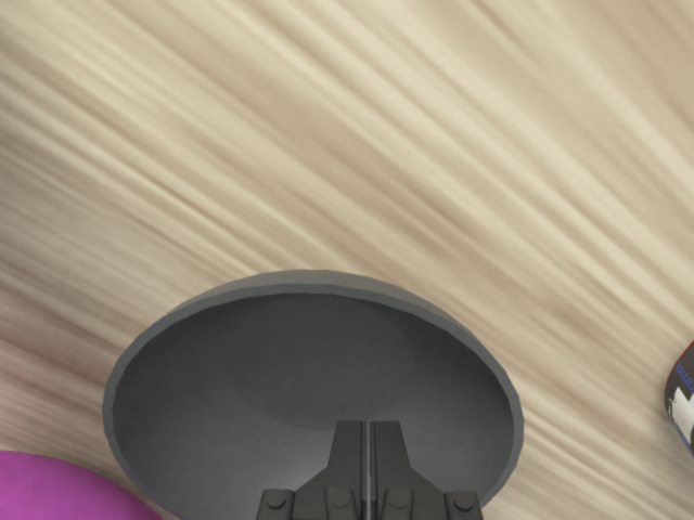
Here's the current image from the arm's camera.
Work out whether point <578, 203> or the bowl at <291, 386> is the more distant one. The bowl at <291, 386>
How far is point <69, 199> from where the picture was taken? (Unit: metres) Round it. 0.16 metres
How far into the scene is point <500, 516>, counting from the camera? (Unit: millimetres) 251 millimetres
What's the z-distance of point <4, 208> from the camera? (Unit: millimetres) 162 millimetres
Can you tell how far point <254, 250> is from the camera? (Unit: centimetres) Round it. 17 centimetres
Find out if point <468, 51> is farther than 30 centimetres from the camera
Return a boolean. False
